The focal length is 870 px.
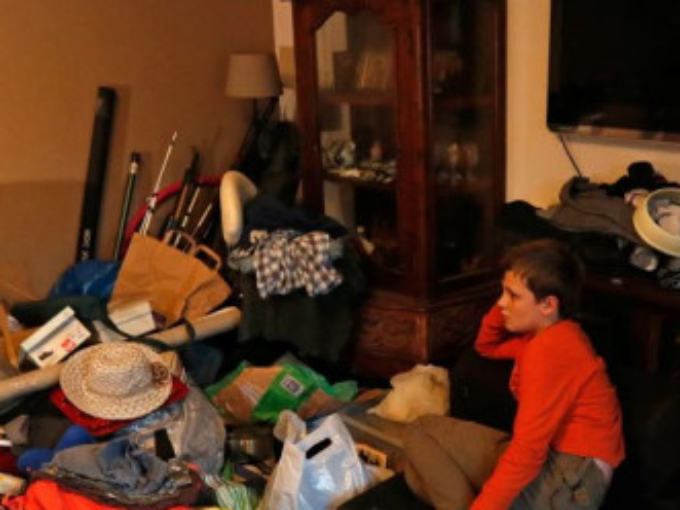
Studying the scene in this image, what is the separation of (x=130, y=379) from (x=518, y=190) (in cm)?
142

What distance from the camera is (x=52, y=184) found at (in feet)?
9.83

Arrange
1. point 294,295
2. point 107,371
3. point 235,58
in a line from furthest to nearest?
point 235,58
point 294,295
point 107,371

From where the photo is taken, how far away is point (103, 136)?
10.0 feet

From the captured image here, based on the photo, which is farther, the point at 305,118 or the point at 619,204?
the point at 305,118

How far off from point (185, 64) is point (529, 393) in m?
2.04

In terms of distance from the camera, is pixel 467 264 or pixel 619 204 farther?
pixel 467 264

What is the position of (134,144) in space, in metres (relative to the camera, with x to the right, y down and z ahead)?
(-0.77, -0.41, 3.19)

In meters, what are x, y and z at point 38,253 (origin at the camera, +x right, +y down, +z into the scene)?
(-1.09, 0.00, 3.01)

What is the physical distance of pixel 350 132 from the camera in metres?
2.92

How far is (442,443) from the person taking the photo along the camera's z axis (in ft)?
6.92

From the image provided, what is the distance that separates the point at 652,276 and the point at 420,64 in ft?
2.83

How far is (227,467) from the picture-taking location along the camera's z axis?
7.89 ft

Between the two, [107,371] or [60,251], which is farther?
[60,251]

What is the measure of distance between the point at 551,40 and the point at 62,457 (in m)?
1.83

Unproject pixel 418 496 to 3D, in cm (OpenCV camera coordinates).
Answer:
(18, 58, 211)

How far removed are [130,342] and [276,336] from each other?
490 millimetres

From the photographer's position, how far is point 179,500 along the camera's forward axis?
208 cm

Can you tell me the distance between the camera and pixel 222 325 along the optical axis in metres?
2.78

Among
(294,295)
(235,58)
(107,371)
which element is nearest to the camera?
(107,371)

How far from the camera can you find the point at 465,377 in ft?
7.62

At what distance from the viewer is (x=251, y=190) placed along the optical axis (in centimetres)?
291

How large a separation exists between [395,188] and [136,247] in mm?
887
